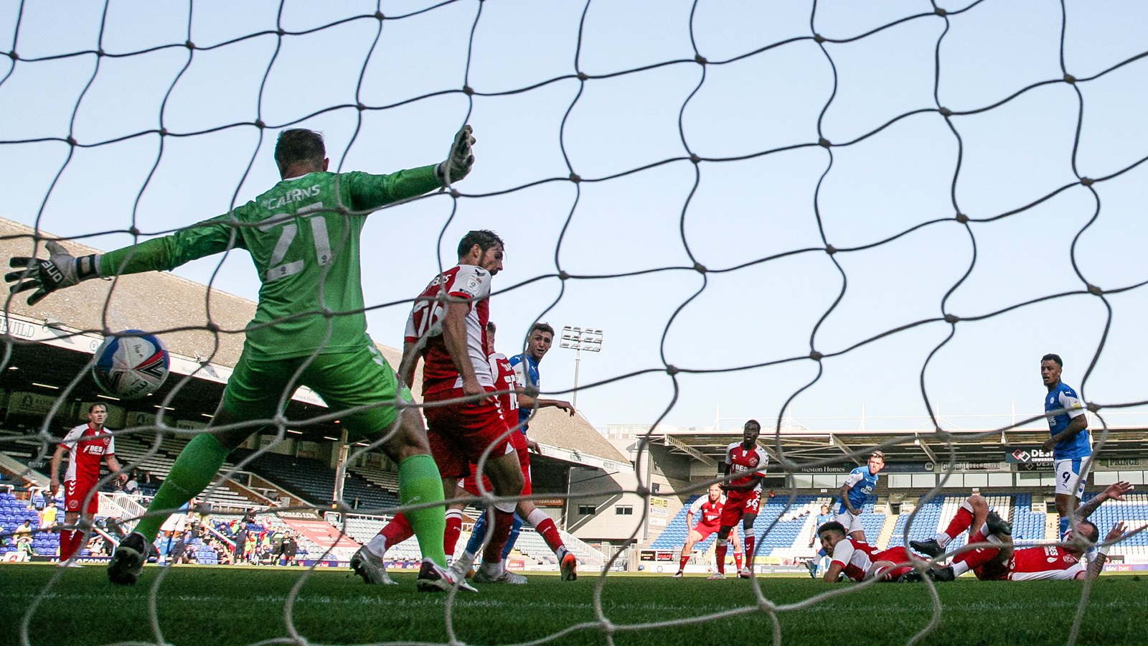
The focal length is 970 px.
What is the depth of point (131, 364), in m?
3.822
